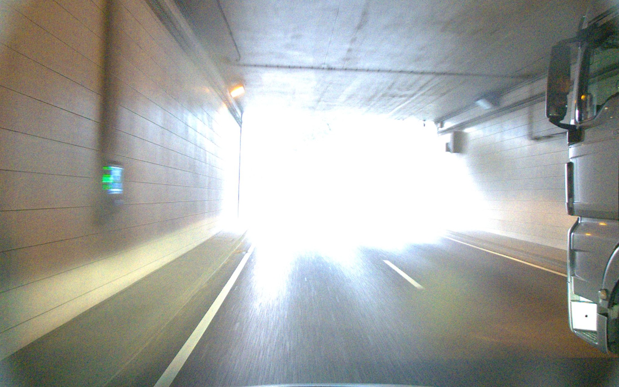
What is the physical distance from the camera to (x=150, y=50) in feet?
25.4

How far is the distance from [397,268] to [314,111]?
13170 mm

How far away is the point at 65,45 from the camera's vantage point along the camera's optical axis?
4866 mm

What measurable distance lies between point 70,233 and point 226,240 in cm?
883

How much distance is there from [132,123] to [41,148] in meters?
2.41

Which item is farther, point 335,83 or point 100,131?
point 335,83

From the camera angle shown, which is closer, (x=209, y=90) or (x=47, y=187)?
(x=47, y=187)

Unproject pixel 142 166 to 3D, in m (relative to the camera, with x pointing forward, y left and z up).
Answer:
(7.47, 2.47, 0.33)

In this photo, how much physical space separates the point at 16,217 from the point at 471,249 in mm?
11674

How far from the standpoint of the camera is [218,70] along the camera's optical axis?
47.3ft

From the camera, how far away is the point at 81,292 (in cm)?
540

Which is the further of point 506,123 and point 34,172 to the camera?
point 506,123

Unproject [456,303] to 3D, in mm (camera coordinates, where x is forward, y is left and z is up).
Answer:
(7144, -1949, -1476)

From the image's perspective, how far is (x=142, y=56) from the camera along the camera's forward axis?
24.1ft

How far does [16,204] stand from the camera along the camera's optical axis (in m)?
4.11

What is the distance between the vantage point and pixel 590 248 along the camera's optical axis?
4429mm

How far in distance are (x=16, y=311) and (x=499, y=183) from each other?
15.3 m

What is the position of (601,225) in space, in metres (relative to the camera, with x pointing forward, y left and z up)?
(4.33, -2.39, -0.28)

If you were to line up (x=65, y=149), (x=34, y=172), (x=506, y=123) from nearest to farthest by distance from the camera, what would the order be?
(x=34, y=172) < (x=65, y=149) < (x=506, y=123)

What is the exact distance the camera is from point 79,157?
17.4 feet

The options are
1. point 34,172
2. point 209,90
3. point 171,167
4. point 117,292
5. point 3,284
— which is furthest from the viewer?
point 209,90

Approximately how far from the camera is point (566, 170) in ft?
16.2

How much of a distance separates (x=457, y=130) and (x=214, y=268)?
1429 cm
